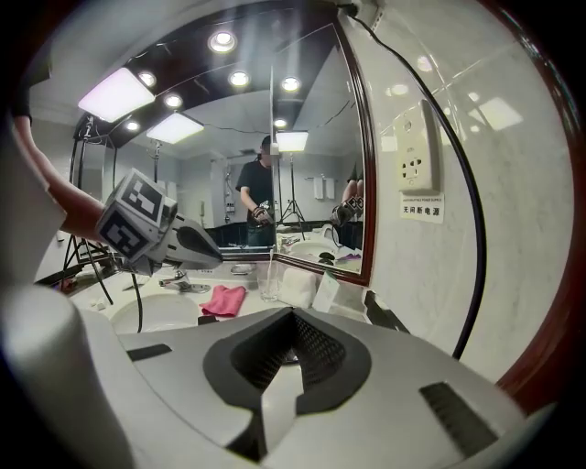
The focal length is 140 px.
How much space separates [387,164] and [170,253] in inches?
16.80

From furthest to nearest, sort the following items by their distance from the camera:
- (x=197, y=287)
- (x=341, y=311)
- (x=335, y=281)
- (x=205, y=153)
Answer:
(x=205, y=153) → (x=197, y=287) → (x=341, y=311) → (x=335, y=281)

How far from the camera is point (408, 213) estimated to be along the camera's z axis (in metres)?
0.209

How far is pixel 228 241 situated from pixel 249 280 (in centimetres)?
208.1

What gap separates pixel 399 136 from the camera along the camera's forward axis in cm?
18.6

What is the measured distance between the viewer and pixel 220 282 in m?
0.588

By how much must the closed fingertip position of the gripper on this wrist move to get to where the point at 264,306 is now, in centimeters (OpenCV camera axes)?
(-10.0, 18.5, 33.8)

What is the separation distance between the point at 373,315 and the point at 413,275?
193 millimetres

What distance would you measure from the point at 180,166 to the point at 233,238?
159.2 cm

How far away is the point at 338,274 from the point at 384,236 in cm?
18.2

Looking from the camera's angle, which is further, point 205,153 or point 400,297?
point 205,153

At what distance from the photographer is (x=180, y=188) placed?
5.720 ft

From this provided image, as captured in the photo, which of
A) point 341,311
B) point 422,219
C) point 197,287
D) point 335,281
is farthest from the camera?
point 197,287

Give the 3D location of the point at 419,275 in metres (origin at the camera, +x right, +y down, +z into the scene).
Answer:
(0.215, 0.064, 0.185)

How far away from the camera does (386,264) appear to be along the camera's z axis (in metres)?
0.285

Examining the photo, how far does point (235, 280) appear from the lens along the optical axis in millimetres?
607

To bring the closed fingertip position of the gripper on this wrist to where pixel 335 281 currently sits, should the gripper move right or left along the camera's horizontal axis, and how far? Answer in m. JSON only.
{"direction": "right", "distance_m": 0.112}

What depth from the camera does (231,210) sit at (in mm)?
2440

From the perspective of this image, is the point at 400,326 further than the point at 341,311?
No

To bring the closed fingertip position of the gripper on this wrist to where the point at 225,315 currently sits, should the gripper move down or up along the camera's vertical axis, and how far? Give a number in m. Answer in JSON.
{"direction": "down", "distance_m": 0.197}

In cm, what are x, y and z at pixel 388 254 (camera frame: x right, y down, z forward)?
(21.5, 3.7, 27.9)

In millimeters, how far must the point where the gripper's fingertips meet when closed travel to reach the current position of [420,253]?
236

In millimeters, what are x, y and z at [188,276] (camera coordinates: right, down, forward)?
(-563, 201, 607)

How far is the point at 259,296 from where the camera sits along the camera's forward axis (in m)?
0.503

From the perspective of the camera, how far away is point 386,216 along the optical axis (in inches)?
11.03

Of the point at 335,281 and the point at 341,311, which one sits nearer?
the point at 335,281

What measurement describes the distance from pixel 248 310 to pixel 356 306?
1.163 ft
